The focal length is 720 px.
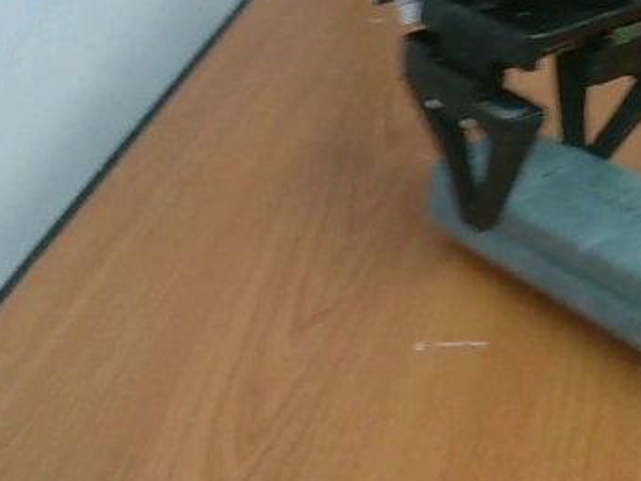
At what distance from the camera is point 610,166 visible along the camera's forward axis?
0.323 meters

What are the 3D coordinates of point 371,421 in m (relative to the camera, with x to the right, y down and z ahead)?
(0.022, 0.079, 0.310)

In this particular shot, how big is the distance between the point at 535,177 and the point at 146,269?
225 mm

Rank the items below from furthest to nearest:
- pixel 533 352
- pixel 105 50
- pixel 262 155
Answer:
pixel 105 50 → pixel 262 155 → pixel 533 352

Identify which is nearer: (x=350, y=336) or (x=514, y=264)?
(x=514, y=264)

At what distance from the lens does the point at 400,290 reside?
14.13 inches

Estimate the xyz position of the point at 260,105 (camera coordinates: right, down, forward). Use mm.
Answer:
(-41, -92, 515)

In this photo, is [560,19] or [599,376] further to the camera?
[599,376]

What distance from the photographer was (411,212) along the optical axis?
397 mm

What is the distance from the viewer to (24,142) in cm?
48.4

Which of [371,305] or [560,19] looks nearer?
[560,19]

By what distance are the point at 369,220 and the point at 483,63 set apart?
0.477ft

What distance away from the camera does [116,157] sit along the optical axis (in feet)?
1.778

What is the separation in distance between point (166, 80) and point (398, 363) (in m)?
0.364

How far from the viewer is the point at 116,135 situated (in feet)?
1.822

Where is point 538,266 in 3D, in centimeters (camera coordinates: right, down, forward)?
(9.6, 1.1, 31.2)

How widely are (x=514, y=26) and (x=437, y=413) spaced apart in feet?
0.516

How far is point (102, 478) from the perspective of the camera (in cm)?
32.7

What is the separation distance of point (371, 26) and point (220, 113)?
0.433ft

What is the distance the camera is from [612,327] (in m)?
0.291

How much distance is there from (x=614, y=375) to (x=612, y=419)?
2.2 centimetres

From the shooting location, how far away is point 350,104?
1.599ft

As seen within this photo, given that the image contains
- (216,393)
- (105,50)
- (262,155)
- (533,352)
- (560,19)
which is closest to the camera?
(560,19)
